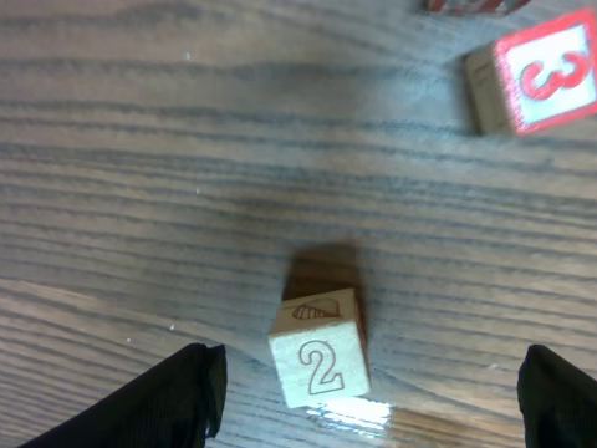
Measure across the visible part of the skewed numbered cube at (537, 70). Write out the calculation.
Real size ≈ 2.9 cm
Edges: (524, 30), (555, 124)
Apparent size = √((555 − 524)² + (124 − 30)²) = 99 px
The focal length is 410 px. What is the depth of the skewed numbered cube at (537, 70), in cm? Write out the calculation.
Distance = focal length × real size ÷ apparent size = 410 × 2.9 ÷ 99 = 12.0 cm
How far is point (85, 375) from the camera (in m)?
0.171
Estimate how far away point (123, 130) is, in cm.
15.0
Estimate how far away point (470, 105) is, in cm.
15.0
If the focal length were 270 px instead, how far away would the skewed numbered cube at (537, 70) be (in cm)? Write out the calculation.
Distance = focal length × real size ÷ apparent size = 270 × 2.9 ÷ 99 = 7.9 cm
